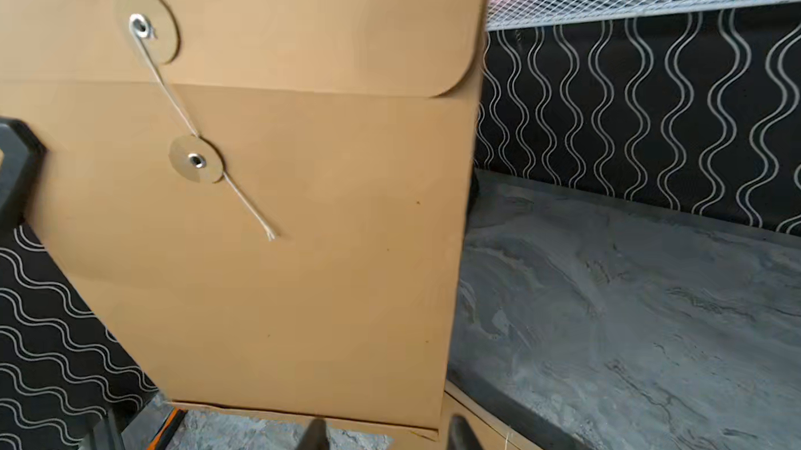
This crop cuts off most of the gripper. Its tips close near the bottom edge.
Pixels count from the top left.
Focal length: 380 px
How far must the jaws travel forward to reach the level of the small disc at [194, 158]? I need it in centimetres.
About 9.6 centimetres.
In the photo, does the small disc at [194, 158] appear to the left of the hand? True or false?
True.
